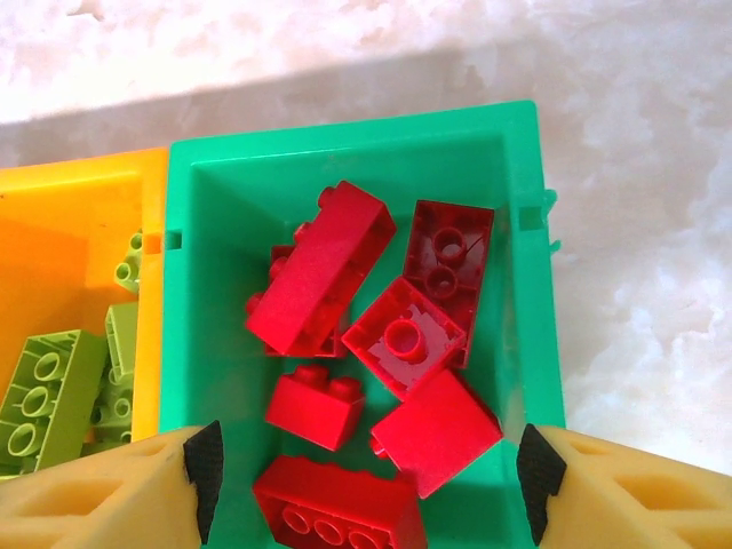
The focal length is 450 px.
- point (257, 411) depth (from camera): 182 mm
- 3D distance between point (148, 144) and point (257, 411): 168 mm
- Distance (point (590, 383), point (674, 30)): 158 mm
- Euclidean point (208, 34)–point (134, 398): 206 mm
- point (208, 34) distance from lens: 252 mm
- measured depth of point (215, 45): 250 mm
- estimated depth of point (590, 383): 186 mm
